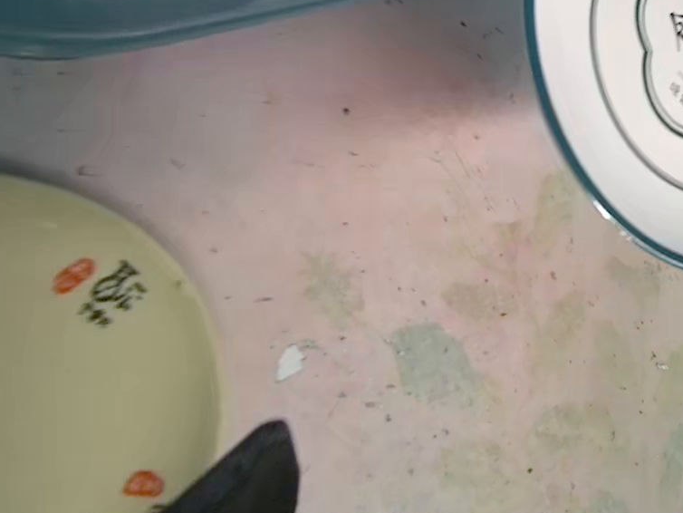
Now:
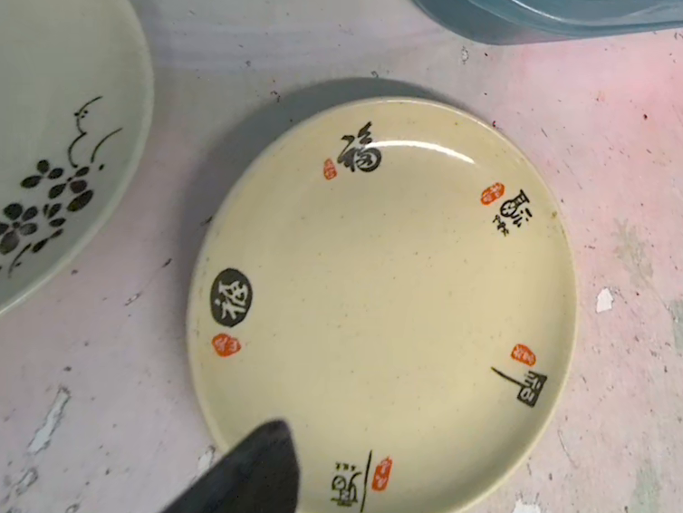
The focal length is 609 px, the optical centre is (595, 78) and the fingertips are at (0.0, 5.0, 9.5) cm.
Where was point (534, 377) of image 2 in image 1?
[163, 510]
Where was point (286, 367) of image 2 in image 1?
out of view
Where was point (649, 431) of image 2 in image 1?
[367, 502]
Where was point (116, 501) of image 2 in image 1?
out of view
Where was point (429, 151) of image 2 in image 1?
out of view
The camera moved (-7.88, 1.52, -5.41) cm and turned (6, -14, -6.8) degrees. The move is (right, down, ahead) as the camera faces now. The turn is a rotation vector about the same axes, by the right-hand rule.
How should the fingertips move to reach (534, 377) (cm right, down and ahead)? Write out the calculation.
Match in image 1: (163, 510)
Lens distortion: small
With the camera's turn undone = (163, 510) rotated by (-6, 14, 6.8) degrees = (289, 499)
Disparity in x = 289 − 534 = -245 px
Pixels from centre = 289 − 595 = -306 px
Depth = (focal length × move right − pixels from centre × move ahead) / disparity = (609 × (-7.88) − (-306) × (-5.41)) / (-245) = (-4798.92 − 1655.46) / (-245) = -6454.38 / (-245) = 26.3 cm
Right of the camera ≈ -2.6 cm
Down from the camera ≈ 12.0 cm
From the fingertips = (right, down, depth) − fingertips = (-2.6, 12.0, 26.3) − (0.0, 5.0, 9.5) = (-2.6, 7.0, 16.8) cm
Is that point where the fingertips would close? no
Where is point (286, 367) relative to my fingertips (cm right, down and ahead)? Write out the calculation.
Match in image 1: out of view, so can't triangulate
Depth by eye ≈ 22.0 cm
Right of the camera ≈ -11.2 cm
Down from the camera ≈ 9.7 cm
From the fingertips = (right, down, depth) − fingertips = (-11.2, 9.7, 22.0) − (0.0, 5.0, 9.5) = (-11.2, 4.7, 12.5) cm
Is that point where the fingertips would close? no
